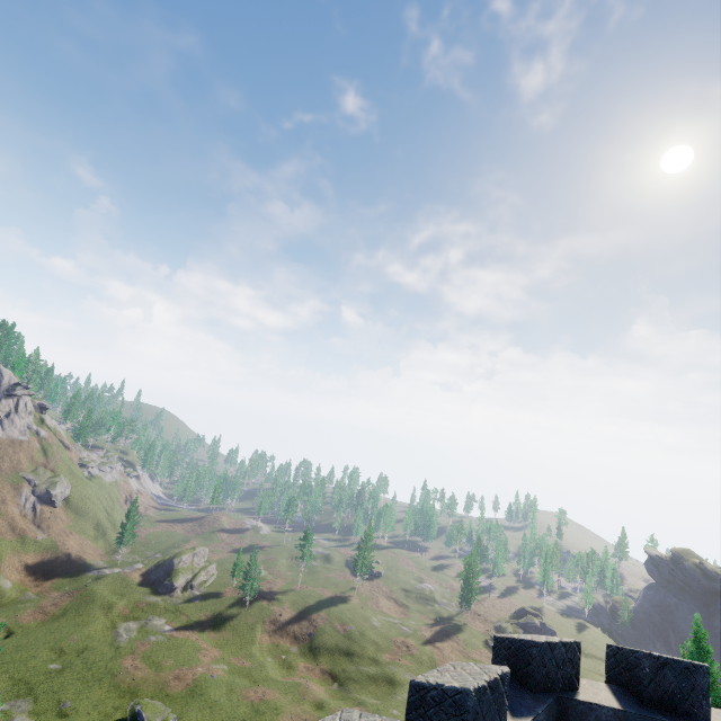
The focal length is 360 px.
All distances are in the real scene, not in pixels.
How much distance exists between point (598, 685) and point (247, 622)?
7048cm

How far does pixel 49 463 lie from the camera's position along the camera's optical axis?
3140 inches

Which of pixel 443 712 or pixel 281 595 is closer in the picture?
pixel 443 712

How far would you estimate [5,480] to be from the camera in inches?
2768

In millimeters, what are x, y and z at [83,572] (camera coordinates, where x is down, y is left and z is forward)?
(39541, 51497, 67125)

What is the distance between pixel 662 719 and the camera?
294 inches

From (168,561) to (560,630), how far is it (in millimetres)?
84125

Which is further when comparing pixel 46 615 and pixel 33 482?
pixel 33 482

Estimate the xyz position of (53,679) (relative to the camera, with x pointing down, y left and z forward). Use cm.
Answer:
(3666, 3523, 4138)

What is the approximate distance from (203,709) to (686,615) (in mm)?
94203

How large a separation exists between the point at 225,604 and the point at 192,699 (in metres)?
24.0

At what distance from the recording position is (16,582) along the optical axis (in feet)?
194

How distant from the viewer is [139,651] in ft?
161

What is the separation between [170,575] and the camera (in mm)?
67062

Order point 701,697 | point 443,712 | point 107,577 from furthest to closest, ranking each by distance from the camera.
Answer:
point 107,577 → point 701,697 → point 443,712

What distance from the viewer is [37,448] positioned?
79438 millimetres

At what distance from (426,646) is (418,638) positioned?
2.38 m

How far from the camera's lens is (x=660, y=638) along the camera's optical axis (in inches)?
3039

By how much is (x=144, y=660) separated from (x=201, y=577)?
77.6 ft

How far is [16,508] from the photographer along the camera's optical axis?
226ft

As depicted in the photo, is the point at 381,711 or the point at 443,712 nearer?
the point at 443,712

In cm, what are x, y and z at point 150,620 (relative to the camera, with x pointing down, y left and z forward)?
(4119, 3333, 5719)

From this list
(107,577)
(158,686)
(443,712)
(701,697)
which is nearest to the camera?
(443,712)
